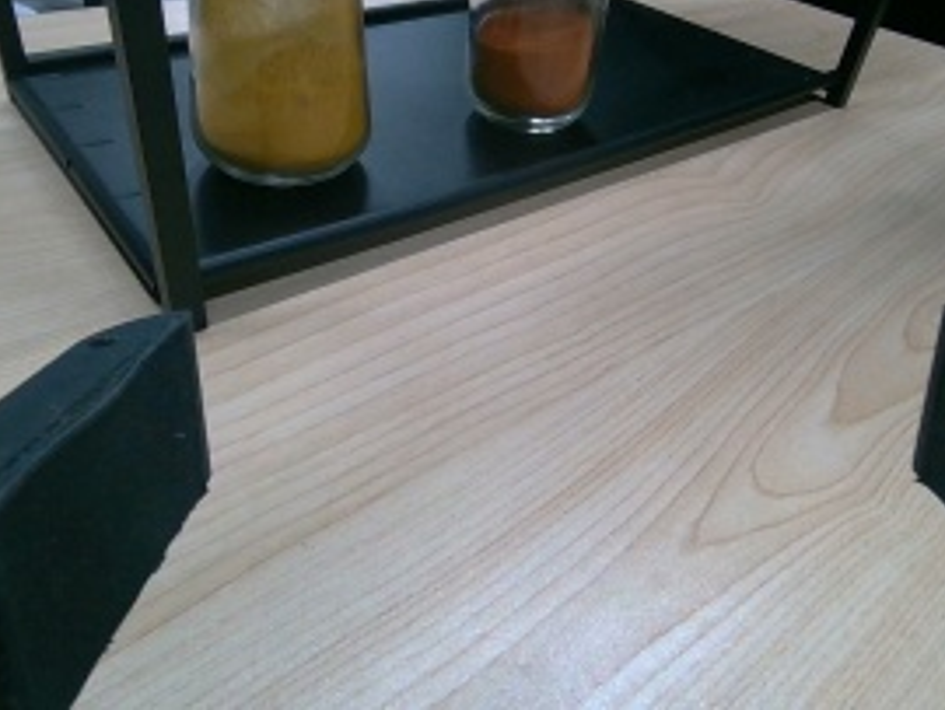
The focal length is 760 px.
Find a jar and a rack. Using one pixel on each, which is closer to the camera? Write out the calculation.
Jar: at (281, 106), depth ≈ 28.9 cm
Rack: at (414, 194), depth ≈ 32.2 cm
Compare the depths: 28.9 < 32.2
Closer: jar
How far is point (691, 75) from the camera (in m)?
0.463
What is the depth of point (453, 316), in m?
0.277
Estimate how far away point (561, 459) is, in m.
0.225
